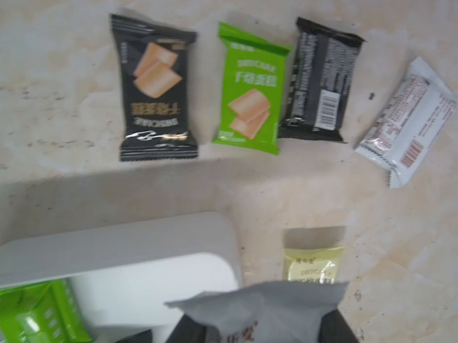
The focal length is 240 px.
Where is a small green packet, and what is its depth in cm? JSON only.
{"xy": [256, 58], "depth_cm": 17.0}
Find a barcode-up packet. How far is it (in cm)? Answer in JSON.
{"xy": [395, 143], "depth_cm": 19.3}
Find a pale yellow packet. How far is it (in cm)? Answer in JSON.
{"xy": [309, 265], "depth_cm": 20.2}
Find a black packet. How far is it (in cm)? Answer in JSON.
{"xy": [328, 49], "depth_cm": 17.5}
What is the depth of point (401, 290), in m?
0.236
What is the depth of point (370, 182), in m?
0.211
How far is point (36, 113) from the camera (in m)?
0.169
